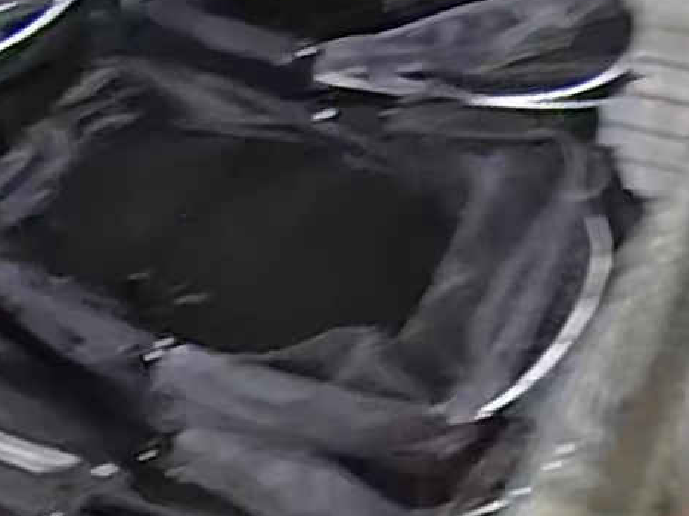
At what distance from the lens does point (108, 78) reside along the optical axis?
1.194 m

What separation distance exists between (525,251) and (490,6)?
1.031 feet

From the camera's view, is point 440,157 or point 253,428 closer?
point 253,428

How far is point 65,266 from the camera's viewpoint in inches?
39.61

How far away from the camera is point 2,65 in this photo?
1240 millimetres

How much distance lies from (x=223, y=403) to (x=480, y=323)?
0.226 metres

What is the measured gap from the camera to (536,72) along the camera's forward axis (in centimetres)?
115.4

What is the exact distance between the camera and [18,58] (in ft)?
4.109

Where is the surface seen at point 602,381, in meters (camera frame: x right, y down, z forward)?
(0.211, 0.100, 0.912)

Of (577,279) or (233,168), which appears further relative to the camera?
(233,168)

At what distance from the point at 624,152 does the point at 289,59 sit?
19.72 inches

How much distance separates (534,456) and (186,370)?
29.4 cm

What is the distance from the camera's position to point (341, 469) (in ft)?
2.964

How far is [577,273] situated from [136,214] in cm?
41.7

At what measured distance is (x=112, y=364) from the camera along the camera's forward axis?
3.291ft

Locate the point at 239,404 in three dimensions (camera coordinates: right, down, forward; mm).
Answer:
(-90, 123, 904)

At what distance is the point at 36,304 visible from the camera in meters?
1.003

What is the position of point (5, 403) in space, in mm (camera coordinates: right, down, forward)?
(-322, 138, 993)

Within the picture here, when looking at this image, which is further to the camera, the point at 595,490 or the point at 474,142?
the point at 474,142

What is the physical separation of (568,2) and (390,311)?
39.1 centimetres

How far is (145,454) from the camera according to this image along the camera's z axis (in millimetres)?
1003
